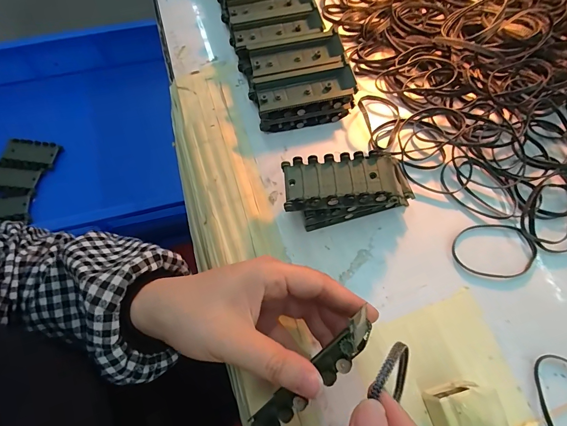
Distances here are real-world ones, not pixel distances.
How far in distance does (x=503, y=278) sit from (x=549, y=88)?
18.9cm

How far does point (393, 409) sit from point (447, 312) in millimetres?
134

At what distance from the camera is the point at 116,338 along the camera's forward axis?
0.683 feet

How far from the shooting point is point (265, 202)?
309mm

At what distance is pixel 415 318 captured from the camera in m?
0.264

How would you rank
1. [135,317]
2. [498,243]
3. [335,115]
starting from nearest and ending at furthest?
[135,317]
[498,243]
[335,115]

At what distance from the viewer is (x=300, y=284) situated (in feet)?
0.697

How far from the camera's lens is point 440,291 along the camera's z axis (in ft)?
0.889

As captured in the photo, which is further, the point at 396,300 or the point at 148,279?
the point at 396,300

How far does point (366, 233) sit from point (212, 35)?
30.2 centimetres

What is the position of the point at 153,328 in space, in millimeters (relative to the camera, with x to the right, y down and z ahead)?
(-81, 72, 205)

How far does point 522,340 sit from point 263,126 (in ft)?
0.938

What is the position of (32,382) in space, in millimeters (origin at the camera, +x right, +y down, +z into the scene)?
(-270, 182, 353)

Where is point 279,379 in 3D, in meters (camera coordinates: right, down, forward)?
(-0.002, 0.091, 0.180)

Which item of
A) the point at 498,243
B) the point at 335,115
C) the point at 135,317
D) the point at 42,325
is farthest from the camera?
the point at 335,115

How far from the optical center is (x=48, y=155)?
0.529 m

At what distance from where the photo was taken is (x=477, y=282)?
0.273 m

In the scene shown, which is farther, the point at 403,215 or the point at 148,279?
the point at 403,215

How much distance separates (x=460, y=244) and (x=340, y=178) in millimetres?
122

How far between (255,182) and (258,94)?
89 millimetres

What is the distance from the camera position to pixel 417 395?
0.242 metres

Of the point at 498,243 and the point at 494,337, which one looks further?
the point at 498,243

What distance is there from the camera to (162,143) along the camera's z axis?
76.4 centimetres
